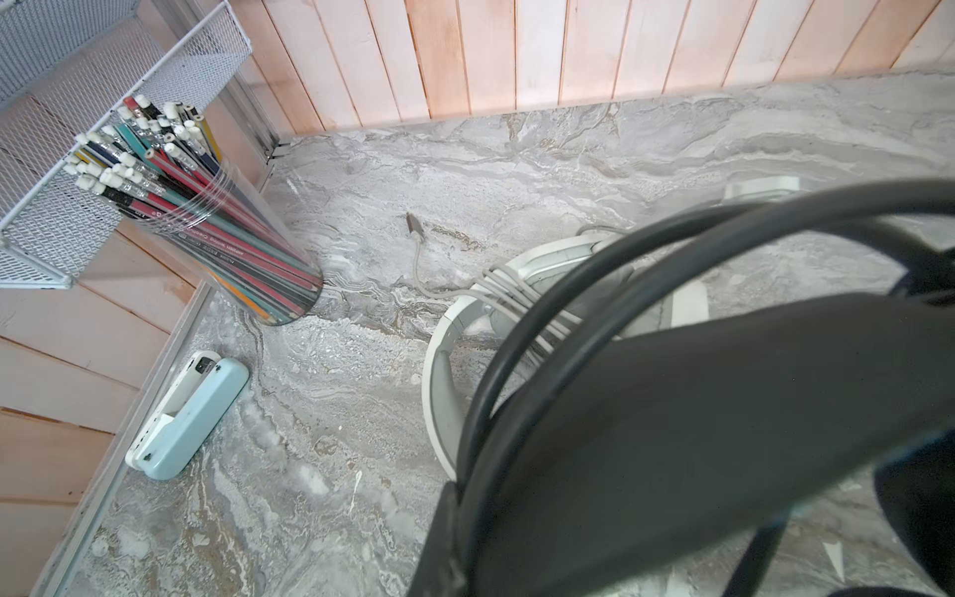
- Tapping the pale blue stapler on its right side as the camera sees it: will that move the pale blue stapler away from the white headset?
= yes
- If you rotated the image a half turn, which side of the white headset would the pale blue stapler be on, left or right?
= right
